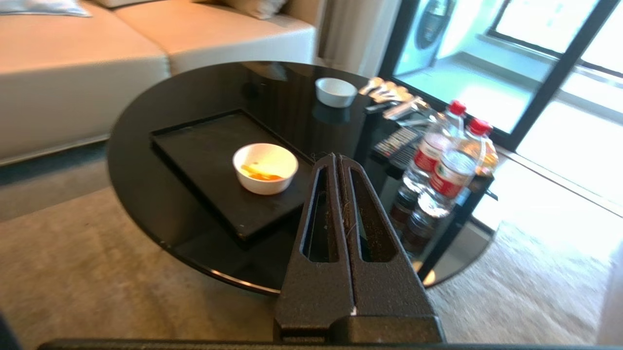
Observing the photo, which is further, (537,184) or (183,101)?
(537,184)

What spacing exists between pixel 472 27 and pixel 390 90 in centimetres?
115.3

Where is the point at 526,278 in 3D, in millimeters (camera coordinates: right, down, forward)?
(792, 386, 1159)

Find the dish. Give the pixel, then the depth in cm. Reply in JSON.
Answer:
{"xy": [265, 167], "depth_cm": 65.2}

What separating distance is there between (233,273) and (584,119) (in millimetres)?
2439

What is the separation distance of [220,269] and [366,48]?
1.651 m

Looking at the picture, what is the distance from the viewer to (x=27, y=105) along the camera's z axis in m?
0.930

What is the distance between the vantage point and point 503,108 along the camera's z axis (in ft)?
6.048

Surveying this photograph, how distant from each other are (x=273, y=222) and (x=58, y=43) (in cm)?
102.9

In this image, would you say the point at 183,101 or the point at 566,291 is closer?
the point at 183,101

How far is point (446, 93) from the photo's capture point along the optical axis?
2043mm

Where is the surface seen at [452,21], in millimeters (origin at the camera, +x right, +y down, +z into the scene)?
(856, -953, 1921)

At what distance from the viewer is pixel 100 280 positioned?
34.34 inches

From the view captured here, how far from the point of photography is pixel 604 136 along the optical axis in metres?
1.900

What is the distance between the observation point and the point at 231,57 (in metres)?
1.334

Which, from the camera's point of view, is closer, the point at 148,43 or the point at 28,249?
the point at 28,249

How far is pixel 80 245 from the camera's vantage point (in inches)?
37.09

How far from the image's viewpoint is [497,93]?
1.848 meters
